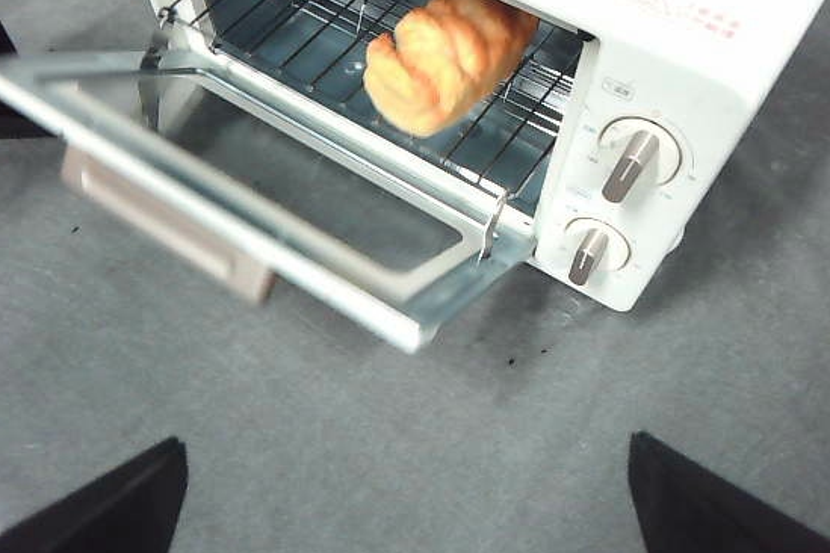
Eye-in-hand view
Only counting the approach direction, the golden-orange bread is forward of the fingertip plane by 276 mm.
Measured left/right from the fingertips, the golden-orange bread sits 28 mm right.
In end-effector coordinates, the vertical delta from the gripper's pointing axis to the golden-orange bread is 65 mm up.
